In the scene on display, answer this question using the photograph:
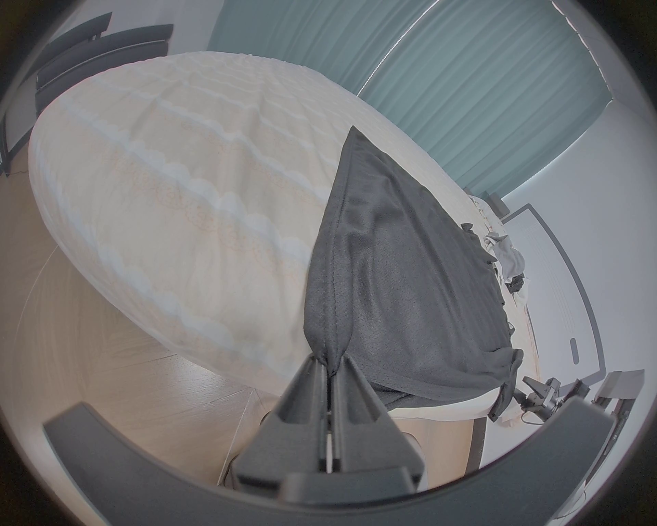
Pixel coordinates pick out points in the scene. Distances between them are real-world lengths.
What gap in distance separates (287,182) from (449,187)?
0.93 metres

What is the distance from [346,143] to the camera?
0.26 metres

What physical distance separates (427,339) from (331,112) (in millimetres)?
467

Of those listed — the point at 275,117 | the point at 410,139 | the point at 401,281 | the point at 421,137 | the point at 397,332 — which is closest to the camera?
the point at 397,332

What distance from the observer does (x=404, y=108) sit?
1.09 metres

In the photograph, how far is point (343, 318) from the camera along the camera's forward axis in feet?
0.36

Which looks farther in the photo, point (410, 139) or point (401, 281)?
point (410, 139)

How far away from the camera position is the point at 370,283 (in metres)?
0.14

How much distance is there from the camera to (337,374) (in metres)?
0.07

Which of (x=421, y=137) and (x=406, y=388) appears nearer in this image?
(x=406, y=388)

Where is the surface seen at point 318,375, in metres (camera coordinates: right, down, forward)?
(-0.004, 0.048, 0.068)

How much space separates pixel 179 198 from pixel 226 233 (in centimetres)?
4.3

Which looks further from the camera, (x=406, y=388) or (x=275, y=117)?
(x=275, y=117)

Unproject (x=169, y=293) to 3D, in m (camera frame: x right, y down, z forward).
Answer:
(-0.090, 0.017, 0.080)

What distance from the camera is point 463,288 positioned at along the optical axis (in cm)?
23.2

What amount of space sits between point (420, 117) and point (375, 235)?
1671 mm

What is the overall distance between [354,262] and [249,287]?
81mm

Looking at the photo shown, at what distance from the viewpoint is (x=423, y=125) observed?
1.15m

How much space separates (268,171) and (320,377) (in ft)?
0.53

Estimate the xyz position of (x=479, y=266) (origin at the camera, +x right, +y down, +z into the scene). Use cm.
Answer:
(33.3, 0.6, 31.7)

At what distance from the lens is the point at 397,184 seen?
0.26 metres

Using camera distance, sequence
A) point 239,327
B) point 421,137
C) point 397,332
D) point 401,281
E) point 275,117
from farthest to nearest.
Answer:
1. point 421,137
2. point 275,117
3. point 401,281
4. point 397,332
5. point 239,327

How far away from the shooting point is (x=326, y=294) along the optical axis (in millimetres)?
110
